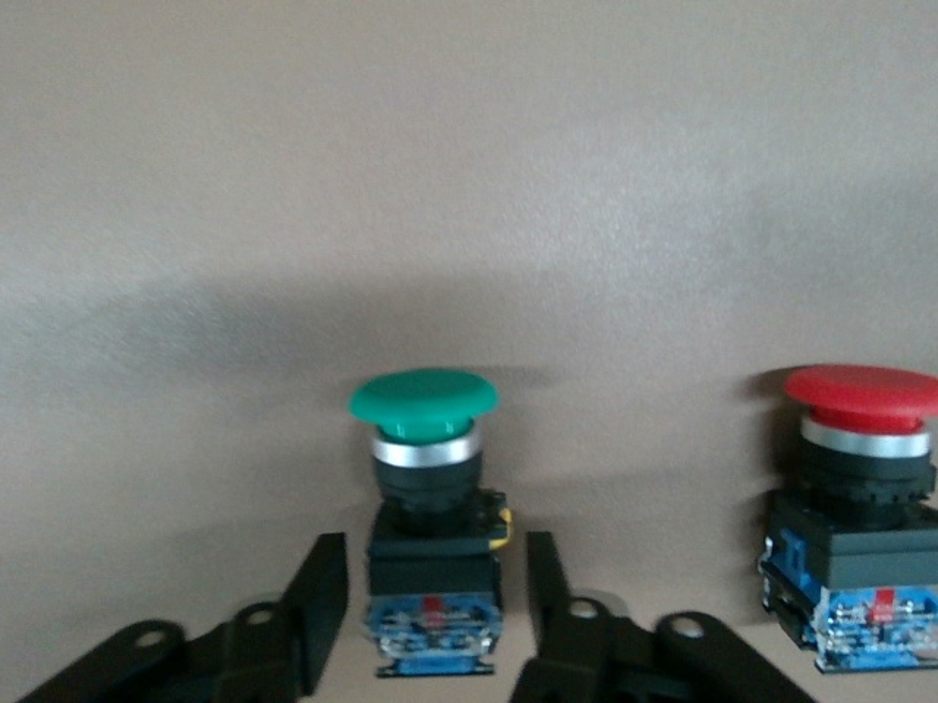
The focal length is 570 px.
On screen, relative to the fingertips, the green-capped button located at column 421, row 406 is higher.
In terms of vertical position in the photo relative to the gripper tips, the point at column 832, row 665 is further down.
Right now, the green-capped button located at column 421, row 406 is 0.056 meters from the gripper tips.
